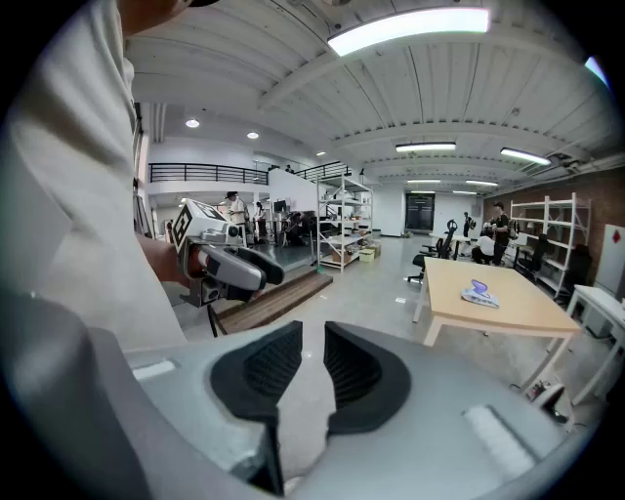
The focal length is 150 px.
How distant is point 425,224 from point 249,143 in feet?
30.720

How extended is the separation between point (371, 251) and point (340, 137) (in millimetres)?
2965

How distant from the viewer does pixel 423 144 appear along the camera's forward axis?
2112 millimetres

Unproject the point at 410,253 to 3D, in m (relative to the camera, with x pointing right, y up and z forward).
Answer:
(3.250, -0.125, 4.363)

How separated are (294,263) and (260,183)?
767.3cm

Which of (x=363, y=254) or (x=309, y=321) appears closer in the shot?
(x=309, y=321)

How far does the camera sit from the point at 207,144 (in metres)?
5.312

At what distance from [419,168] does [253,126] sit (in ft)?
23.366

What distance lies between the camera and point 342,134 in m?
2.767

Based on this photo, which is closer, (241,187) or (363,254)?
(363,254)

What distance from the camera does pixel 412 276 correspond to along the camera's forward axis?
252.1cm

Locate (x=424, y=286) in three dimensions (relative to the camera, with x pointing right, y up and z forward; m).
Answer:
(1.225, -0.406, 1.366)

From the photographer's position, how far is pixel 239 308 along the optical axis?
1.695m

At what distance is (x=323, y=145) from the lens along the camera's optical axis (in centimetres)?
311.2

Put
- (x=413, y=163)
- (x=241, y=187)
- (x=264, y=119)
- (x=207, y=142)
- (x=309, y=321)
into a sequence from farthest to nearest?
(x=241, y=187)
(x=207, y=142)
(x=413, y=163)
(x=264, y=119)
(x=309, y=321)

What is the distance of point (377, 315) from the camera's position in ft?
5.649

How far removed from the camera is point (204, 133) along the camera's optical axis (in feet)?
14.728
